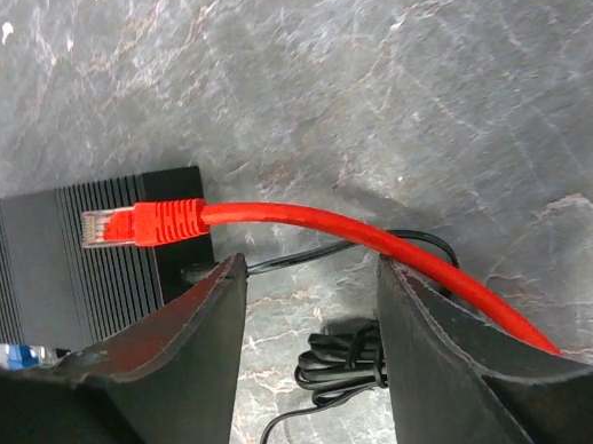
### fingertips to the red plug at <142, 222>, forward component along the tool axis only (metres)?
Still 0.017 m.

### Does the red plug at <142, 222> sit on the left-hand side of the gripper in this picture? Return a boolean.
true

